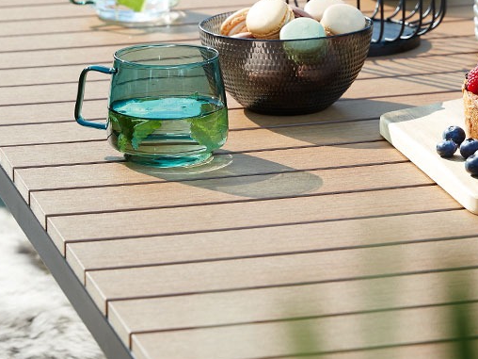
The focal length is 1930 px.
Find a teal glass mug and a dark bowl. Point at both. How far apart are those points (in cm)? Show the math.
Teal glass mug: pixel (162, 104), depth ≈ 150.4 cm
Dark bowl: pixel (288, 69), depth ≈ 158.1 cm
Gap in the image plane ≈ 10.1 cm
Depth gap = 158.1 − 150.4 = 7.7 cm
Straight-line distance = √(gap in the image plane² + depth gap²) = √(10.1² + 7.7²) = 12.7 cm
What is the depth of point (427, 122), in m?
1.548
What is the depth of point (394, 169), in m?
1.495
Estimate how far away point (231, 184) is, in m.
1.476
